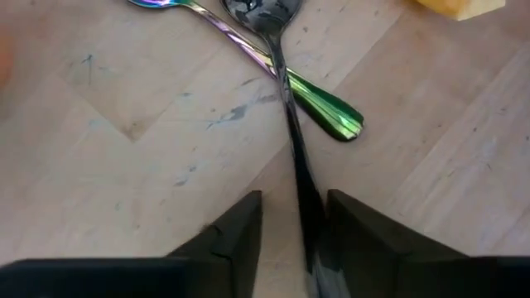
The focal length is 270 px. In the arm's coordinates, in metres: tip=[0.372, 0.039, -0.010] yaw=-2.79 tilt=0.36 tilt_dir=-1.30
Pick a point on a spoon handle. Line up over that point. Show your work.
Spoon handle: pixel (295, 141)
Spot straight below the gripper: (291, 198)
Offset right in the picture ≈ 0.001 m
Offset up in the picture ≈ 0.023 m
Picture right, in the arm's axes = (cos(yaw), sin(yaw)) = (cos(-2.79), sin(-2.79)) = (-0.939, -0.344)
Picture up, in the arm's axes = (-sin(yaw), cos(yaw)) = (0.344, -0.939)
Move = offset right × picture right + offset up × picture up = 0.001 × (-0.939, -0.344) + 0.023 × (0.344, -0.939) = (0.007, -0.022) m
Target = tip + move = (0.372, 0.039) + (0.007, -0.022) = (0.379, 0.017) m
Length of the move = √(0.007² + (-0.022)²) = 0.023 m
Lined up before the move (within 0.02 m)? 0.023 ≥ 0.02, so no
